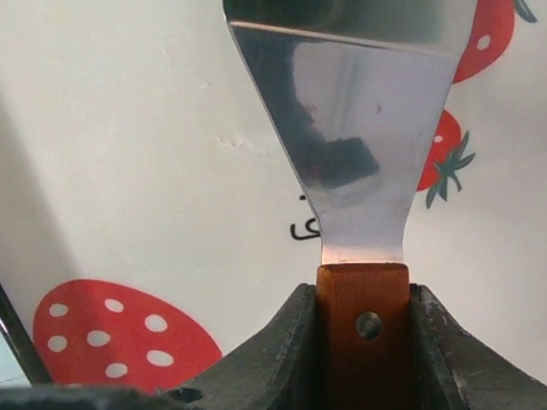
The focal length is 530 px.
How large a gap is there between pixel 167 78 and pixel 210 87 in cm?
1.2

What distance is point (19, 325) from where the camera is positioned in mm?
179

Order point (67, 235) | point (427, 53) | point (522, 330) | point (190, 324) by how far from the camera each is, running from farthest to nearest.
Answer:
point (522, 330)
point (190, 324)
point (67, 235)
point (427, 53)

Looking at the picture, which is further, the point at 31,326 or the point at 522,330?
the point at 522,330

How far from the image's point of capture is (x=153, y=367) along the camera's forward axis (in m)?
0.209

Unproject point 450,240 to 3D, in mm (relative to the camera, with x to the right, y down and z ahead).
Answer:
(69, 14, 200)

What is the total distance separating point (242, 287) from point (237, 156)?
0.166ft

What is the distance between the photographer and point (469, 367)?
79 mm

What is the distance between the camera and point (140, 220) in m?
0.182

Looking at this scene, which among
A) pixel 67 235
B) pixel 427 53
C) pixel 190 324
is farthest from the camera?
pixel 190 324

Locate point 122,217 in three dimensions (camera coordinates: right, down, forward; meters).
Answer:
(-0.047, 0.004, 0.181)

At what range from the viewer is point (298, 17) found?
0.403 feet

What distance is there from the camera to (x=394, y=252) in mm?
123

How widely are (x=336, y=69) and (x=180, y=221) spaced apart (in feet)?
0.277

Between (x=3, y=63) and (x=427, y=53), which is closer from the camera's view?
(x=427, y=53)

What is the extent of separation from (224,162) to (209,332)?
0.069 metres

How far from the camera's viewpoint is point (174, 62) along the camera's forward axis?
16.2 cm

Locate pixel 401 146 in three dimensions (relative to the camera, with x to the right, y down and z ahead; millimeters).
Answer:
(31, -14, 124)

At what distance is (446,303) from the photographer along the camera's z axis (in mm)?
214

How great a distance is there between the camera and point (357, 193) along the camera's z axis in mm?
126

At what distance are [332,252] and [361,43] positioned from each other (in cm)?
4.8

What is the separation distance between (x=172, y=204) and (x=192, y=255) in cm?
2.0

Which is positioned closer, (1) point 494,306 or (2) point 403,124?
(2) point 403,124
